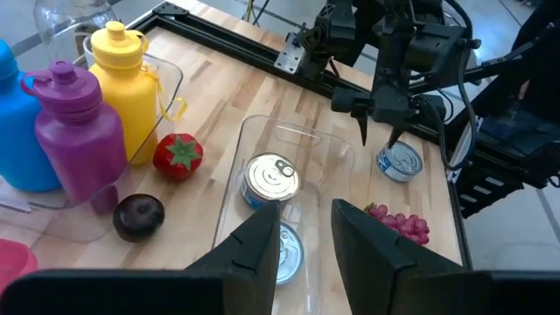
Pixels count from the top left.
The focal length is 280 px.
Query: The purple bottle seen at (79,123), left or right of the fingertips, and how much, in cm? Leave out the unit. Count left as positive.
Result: 19.7
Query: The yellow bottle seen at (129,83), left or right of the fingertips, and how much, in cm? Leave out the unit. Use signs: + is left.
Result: 18.3
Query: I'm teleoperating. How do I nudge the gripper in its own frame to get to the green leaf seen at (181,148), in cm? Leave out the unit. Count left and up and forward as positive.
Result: 14.8, -6.1, 27.1
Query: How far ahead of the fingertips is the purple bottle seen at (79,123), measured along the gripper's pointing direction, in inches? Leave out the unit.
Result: 6.1
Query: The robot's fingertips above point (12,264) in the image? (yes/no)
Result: Yes.
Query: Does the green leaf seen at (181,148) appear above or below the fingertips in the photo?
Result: Above.
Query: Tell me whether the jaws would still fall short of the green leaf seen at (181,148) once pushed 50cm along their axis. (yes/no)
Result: No.
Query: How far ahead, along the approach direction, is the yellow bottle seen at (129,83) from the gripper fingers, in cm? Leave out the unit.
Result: 22.9
